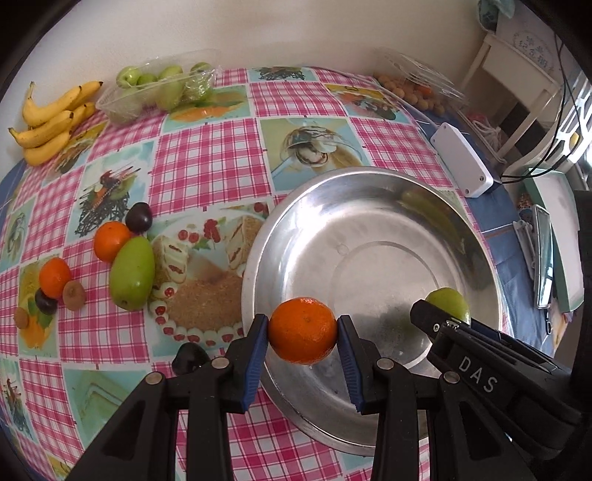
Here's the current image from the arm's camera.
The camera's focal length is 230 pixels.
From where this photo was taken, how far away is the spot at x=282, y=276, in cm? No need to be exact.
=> The spot at x=282, y=276 sits about 16 cm away.
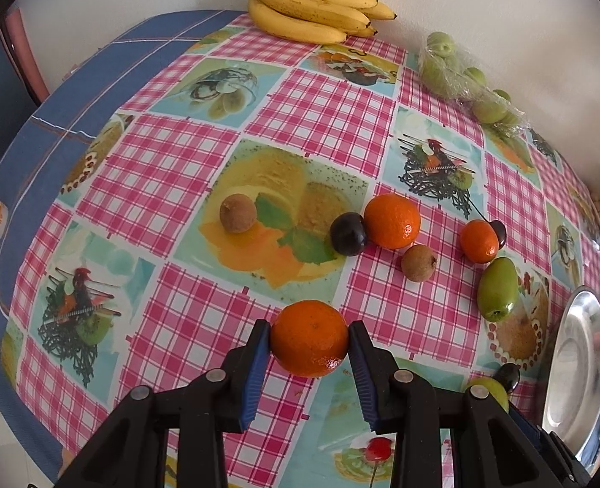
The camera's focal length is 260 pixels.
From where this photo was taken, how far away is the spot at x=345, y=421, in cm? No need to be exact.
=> The spot at x=345, y=421 sits about 13 cm away.
